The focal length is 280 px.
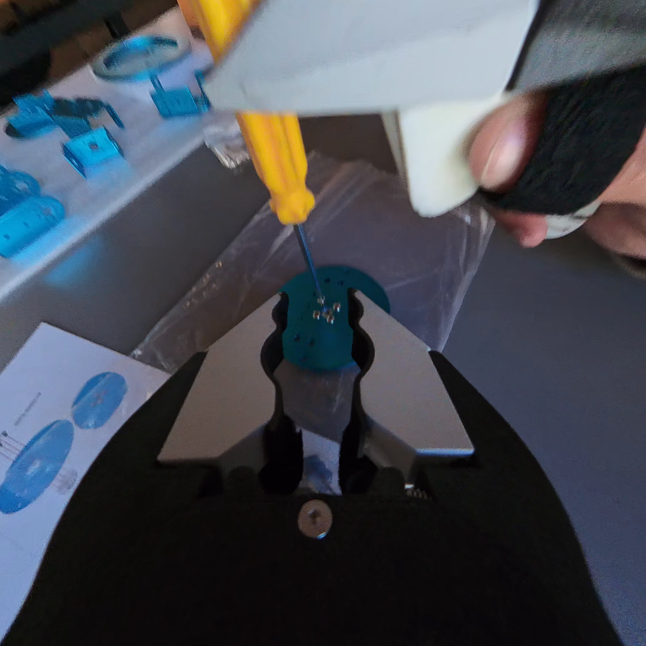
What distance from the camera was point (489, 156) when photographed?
65mm

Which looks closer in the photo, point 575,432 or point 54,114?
point 575,432

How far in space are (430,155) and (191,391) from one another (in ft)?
0.29

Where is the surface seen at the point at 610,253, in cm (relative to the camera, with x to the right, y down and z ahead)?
(18.8, -4.6, 18.8)

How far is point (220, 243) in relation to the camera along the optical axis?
0.23 metres

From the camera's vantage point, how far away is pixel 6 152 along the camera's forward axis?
317 mm

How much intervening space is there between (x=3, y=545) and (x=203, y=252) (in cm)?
20.4

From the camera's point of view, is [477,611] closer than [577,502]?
Yes

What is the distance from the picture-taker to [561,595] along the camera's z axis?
1.77 inches

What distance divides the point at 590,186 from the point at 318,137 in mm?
262

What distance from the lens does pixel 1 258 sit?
243 millimetres

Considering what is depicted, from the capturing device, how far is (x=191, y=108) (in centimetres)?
30.1

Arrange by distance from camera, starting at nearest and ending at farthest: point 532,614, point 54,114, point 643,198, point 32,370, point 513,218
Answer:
point 532,614 < point 643,198 < point 513,218 < point 32,370 < point 54,114

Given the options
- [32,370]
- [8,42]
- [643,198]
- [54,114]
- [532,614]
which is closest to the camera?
[532,614]

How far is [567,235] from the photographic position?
197 mm

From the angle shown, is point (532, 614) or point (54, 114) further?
point (54, 114)

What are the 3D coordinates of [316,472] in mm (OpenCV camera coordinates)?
(-4, 79, 151)

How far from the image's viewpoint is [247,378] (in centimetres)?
8.3

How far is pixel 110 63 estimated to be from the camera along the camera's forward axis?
1.132ft

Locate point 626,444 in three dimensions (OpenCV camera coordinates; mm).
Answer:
(149, 60, 143)

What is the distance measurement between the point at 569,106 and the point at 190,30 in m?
0.59

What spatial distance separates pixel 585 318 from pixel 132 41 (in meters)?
0.57

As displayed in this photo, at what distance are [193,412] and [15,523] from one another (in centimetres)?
17.9
